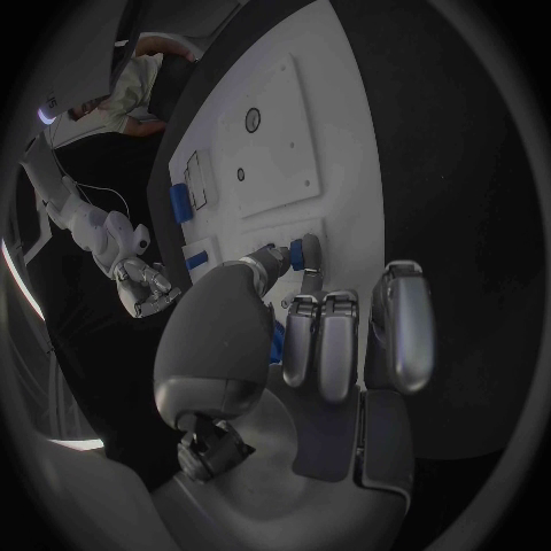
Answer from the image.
[request] Looking at this photo, is the board at column 288, row 127 or the spot at column 243, row 207 farther from where the picture was taken?
[reply] The spot at column 243, row 207 is farther.
[request] please estimate depth for the small blue peg at column 301, row 254
[reply] About 5.2 inches from the camera.
[request] Range to the spot at column 383, row 170?
[reply] Close to 3.7 inches.
[request] Tell me the distance from the camera to the spot at column 330, row 272.
[reply] The spot at column 330, row 272 sits about 5.8 inches away.
[request] Distance of the spot at column 362, row 129 from the lens?
[reply] 3.5 inches or so.
